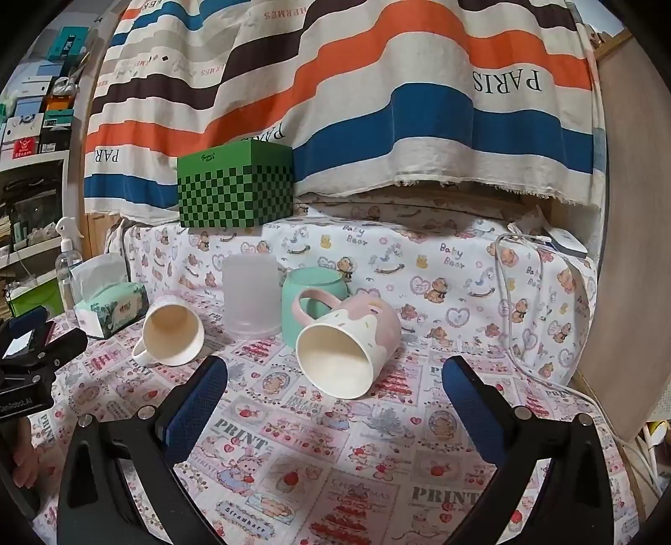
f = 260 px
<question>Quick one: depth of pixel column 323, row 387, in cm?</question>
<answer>Roughly 25.1 cm from the viewpoint.</answer>
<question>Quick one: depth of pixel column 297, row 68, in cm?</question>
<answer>Roughly 31.9 cm from the viewpoint.</answer>
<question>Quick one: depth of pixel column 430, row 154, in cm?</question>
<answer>Roughly 22.2 cm from the viewpoint.</answer>
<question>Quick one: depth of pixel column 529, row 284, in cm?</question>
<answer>Roughly 28.2 cm from the viewpoint.</answer>
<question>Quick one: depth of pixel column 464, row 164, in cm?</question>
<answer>Roughly 24.6 cm from the viewpoint.</answer>
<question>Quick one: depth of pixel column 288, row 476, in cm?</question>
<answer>Roughly 15.1 cm from the viewpoint.</answer>
